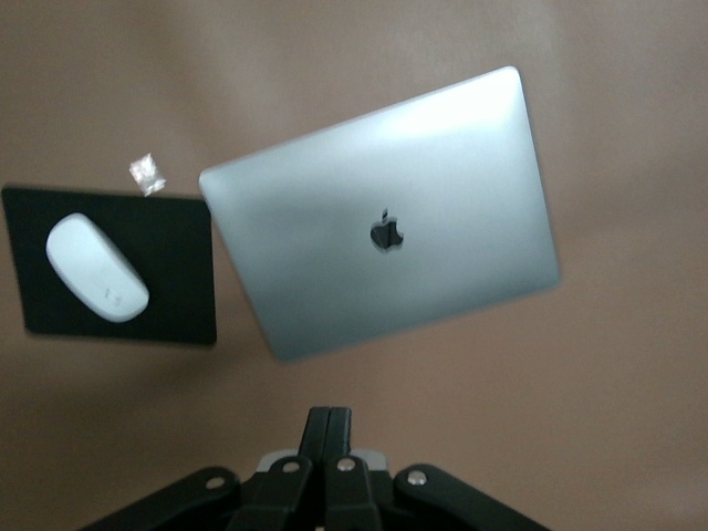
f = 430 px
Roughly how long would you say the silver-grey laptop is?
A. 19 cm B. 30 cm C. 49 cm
B
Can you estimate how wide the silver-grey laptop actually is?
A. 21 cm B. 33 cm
A
